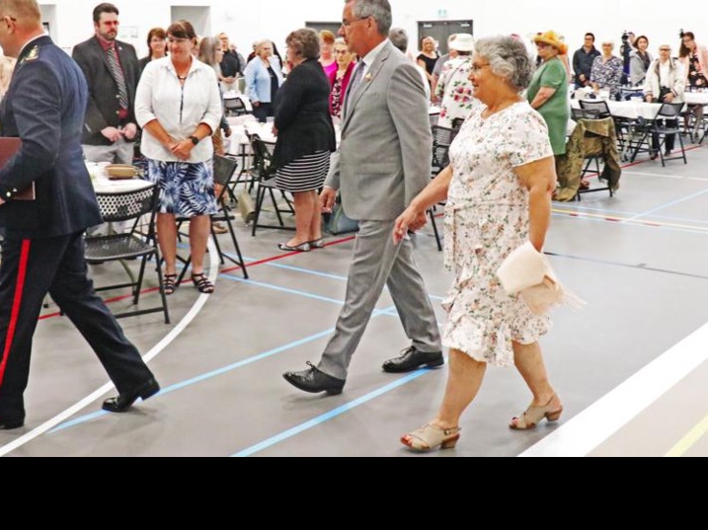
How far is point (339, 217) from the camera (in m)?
4.916
